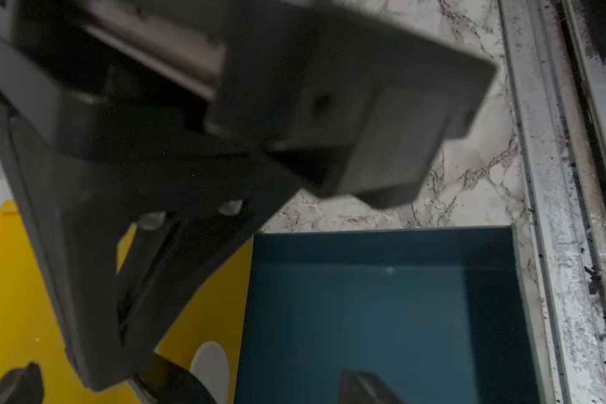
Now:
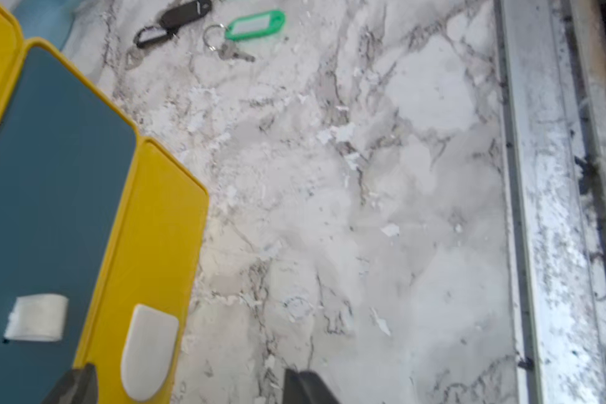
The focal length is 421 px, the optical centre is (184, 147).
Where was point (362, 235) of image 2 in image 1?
hidden
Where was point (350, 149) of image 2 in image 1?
hidden
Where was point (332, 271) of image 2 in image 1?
hidden
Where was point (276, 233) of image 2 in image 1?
hidden
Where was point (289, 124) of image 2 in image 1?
hidden
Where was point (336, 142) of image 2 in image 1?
hidden
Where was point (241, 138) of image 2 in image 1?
hidden
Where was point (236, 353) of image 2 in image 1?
out of view
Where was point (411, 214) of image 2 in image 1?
hidden
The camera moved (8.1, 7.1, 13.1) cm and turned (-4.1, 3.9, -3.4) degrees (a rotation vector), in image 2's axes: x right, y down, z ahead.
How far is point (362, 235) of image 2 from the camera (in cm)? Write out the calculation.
Same point in image 1: hidden, so can't triangulate
Depth by eye ≈ 21.0 cm
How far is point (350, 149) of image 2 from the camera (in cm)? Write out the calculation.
Same point in image 1: hidden, so can't triangulate
Depth by eye ≈ 23.3 cm
